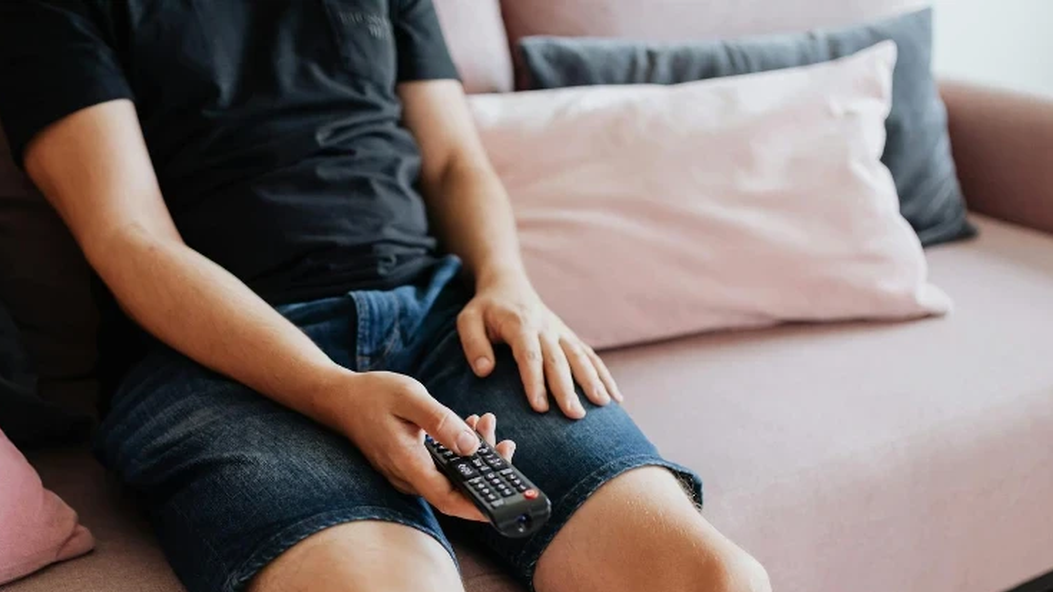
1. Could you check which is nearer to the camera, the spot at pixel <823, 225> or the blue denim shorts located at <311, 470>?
the blue denim shorts located at <311, 470>
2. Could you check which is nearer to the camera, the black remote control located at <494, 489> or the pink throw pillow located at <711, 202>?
the black remote control
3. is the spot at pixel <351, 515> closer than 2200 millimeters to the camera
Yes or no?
yes
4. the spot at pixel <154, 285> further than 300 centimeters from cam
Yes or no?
no
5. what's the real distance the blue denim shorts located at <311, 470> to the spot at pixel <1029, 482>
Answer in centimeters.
72.7 centimeters
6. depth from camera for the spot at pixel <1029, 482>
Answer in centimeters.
158.8 centimeters
